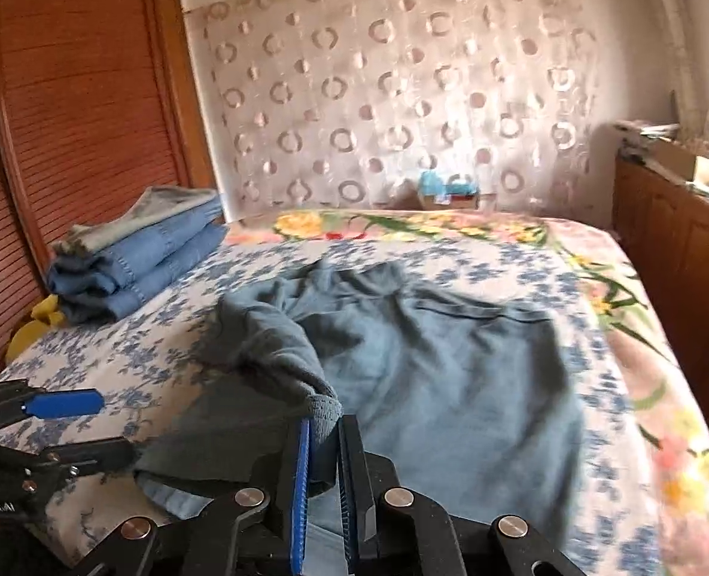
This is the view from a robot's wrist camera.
The depth of pixel (529, 184) is 1819 mm.
The depth of pixel (117, 115) is 922 mm.
The distance between the lens and pixel (584, 250) is 1041 mm.
Pixel (507, 487) lies at roughly 181 mm from the camera.
Straight-line distance, pixel (325, 175) to pixel (472, 234): 1167 mm.
Ranking pixel (325, 175) and pixel (272, 551) by depth, the farther comes out as pixel (325, 175).
The depth of pixel (472, 234) is 1183 mm.
